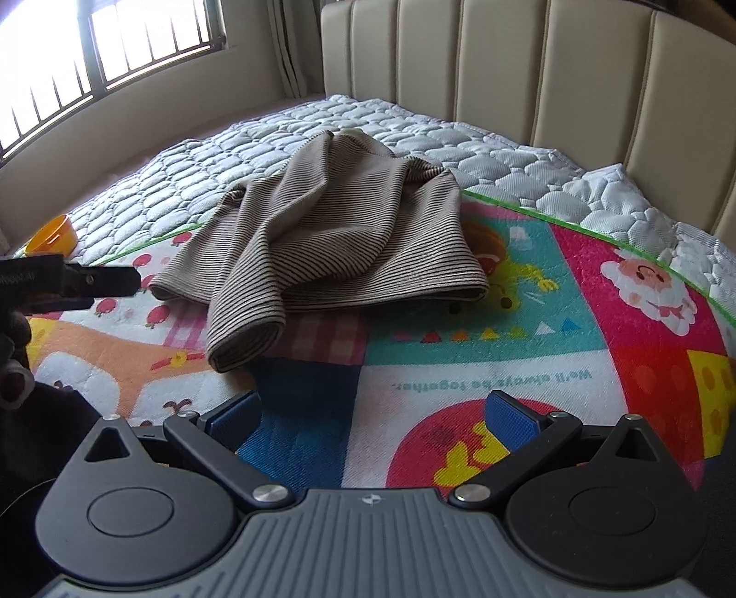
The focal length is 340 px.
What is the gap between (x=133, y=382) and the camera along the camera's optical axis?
25.3 cm

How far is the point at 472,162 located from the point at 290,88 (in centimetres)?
147.1

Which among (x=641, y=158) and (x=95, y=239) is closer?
(x=641, y=158)

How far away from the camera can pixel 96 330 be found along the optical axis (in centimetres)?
28.8

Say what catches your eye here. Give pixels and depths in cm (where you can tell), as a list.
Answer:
- sleeve (244, 331): 22.1 cm
- mat (506, 359): 23.8 cm
- orange bowl (53, 237)

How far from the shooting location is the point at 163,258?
0.374 m

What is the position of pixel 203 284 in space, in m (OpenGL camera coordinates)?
(-0.170, 0.028, -0.317)

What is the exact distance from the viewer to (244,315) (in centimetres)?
22.5

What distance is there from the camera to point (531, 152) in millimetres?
494

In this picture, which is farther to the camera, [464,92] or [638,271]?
[464,92]

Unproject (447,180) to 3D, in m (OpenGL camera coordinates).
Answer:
(0.088, 0.151, -0.367)

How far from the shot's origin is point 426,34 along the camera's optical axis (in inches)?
21.78

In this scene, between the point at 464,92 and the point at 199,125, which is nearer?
the point at 464,92

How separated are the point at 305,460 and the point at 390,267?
17.9cm

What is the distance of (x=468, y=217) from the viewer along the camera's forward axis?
362mm

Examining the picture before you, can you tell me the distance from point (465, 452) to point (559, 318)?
14.2cm

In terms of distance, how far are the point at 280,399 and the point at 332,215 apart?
0.205m

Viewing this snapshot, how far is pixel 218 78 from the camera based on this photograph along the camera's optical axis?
126.1 cm
